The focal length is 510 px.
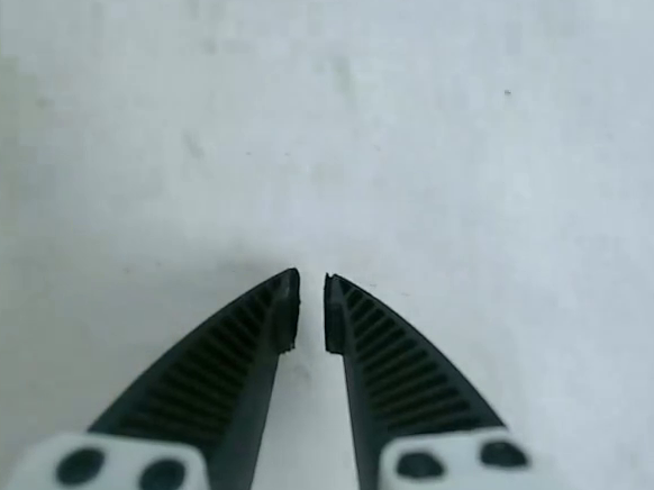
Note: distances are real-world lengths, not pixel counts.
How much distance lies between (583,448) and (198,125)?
0.588 ft

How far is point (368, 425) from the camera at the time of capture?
0.10m

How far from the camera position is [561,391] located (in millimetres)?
189

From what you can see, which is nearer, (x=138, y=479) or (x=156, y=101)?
(x=138, y=479)

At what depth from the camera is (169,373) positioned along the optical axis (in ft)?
0.33

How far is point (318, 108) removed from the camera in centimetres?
17.8

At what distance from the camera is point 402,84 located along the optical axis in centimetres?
18.5

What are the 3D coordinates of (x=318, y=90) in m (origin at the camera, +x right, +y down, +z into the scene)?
(-0.003, -0.054, 0.178)

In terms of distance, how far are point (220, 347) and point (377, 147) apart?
101mm

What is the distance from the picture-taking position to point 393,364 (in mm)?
108

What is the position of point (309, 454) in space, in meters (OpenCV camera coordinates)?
(-0.006, 0.070, 0.172)

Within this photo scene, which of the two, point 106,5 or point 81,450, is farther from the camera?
point 106,5

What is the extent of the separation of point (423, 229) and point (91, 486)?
0.14 m

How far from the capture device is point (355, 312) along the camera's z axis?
0.412ft

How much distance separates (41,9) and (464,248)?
0.548ft

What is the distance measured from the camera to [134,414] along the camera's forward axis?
0.09 metres

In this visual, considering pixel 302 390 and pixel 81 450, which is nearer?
pixel 81 450

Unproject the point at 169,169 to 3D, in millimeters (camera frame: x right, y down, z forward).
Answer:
(-53, -25, 169)

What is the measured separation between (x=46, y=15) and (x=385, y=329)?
0.499 ft

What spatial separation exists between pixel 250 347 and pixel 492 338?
0.349ft

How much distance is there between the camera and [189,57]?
0.17 meters
